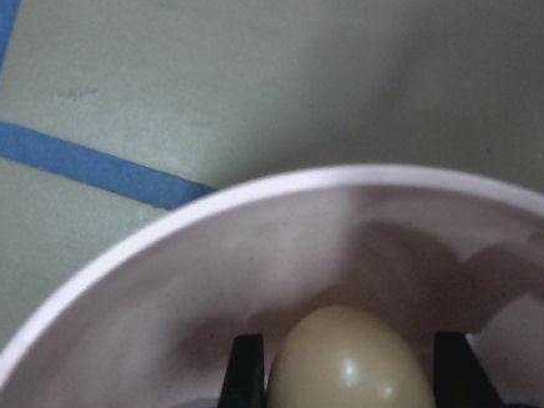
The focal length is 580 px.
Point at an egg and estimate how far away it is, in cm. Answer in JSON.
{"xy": [347, 394], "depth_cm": 13.0}
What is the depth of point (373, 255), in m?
0.153
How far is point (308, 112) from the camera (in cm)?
16.5
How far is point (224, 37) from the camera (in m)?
0.162
